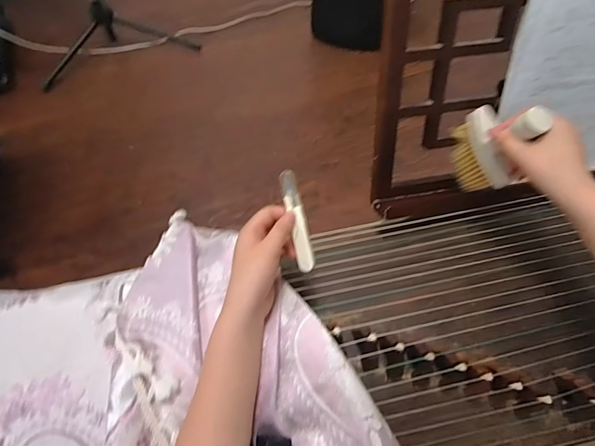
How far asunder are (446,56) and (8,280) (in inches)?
37.79

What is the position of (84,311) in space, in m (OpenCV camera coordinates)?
(-0.236, 0.099, 0.410)

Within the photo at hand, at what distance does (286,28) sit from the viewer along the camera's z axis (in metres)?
1.31

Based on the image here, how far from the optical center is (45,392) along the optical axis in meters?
0.38

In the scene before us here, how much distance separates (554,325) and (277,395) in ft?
1.07

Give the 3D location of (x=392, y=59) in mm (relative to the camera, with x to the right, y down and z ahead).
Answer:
(108, -188, 423)

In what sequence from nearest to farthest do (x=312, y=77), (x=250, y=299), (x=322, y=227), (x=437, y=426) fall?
1. (x=250, y=299)
2. (x=437, y=426)
3. (x=322, y=227)
4. (x=312, y=77)

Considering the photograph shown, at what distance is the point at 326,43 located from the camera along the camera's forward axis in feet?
4.21

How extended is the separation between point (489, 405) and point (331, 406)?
7.35 inches

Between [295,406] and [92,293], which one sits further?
[92,293]

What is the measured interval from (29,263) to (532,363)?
97.5 cm

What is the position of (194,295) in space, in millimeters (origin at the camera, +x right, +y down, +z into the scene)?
(-113, 79, 404)

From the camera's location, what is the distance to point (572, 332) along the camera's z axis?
0.42 meters

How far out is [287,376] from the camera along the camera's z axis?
1.235 ft

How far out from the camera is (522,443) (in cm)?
40.5

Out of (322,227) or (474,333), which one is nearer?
(474,333)

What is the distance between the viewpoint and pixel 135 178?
946 mm

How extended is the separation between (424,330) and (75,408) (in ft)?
1.29

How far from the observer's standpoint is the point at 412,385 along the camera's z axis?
41.4cm

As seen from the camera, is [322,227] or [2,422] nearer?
[2,422]

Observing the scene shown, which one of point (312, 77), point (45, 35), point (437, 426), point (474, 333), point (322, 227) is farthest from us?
point (45, 35)

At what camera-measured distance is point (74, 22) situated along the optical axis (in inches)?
59.78

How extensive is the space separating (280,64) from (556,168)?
1039 mm
